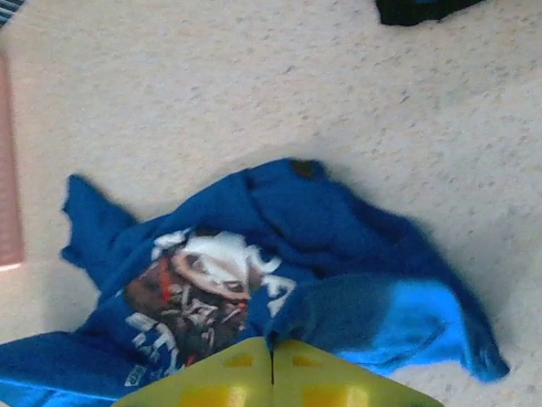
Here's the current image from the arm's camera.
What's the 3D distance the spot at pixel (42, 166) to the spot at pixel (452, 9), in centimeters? 53.3 centimeters
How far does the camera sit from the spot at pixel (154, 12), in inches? That's 17.7 inches.
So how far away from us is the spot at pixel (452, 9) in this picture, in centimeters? Its depth is about 27.6 centimeters.
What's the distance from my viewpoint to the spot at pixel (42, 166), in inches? I'd say 23.0 inches.
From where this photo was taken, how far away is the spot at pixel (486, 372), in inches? I'd say 10.6 inches.
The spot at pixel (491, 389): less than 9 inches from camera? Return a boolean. False
